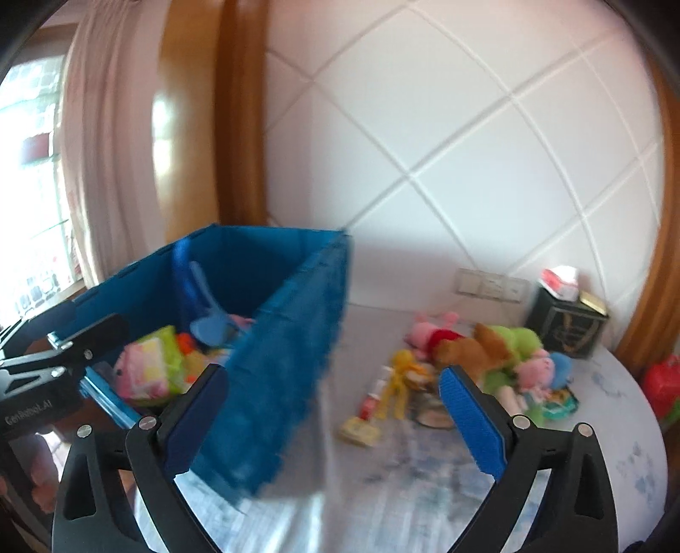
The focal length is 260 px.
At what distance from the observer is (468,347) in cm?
47.2

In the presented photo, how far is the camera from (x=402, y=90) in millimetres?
558

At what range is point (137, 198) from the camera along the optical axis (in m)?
1.002

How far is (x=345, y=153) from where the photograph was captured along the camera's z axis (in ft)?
2.273

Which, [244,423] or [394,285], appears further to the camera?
[394,285]

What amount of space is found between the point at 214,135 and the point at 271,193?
0.909ft

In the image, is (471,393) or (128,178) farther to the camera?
(128,178)

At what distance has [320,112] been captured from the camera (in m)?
0.648

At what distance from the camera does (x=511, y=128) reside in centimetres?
50.8

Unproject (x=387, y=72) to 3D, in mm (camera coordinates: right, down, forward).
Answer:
(147, -613, 541)

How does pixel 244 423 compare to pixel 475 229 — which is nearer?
pixel 244 423

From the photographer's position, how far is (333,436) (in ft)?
1.544

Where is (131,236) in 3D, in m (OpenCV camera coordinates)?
(-1.146, -0.300, 1.124)

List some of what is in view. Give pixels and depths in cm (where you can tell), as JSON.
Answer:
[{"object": "dark box", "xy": [570, 323]}, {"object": "blue crate", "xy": [289, 374], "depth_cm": 35.0}, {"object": "red bag", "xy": [663, 383]}, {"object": "pink-green wipes pack", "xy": [148, 365], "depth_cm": 29.4}]

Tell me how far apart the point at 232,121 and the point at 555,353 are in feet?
3.597

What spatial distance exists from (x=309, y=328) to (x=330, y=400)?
0.246 meters

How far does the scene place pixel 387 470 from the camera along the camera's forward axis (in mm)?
398

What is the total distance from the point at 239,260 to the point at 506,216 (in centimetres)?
80.1
